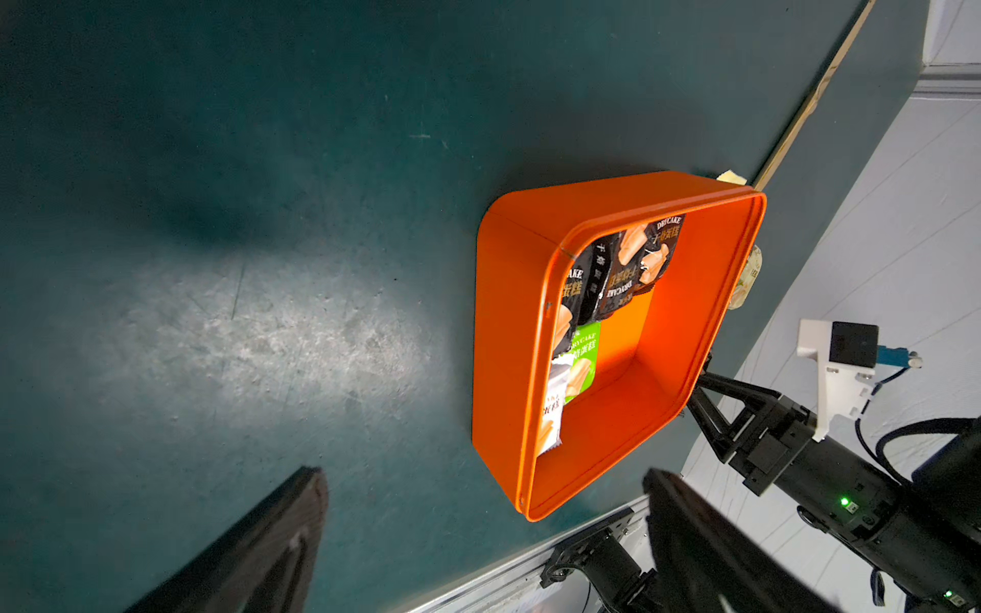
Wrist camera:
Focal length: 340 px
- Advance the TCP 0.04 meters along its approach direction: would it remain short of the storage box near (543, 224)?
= yes
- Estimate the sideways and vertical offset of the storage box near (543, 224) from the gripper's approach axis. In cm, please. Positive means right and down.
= (2.3, -5.0)
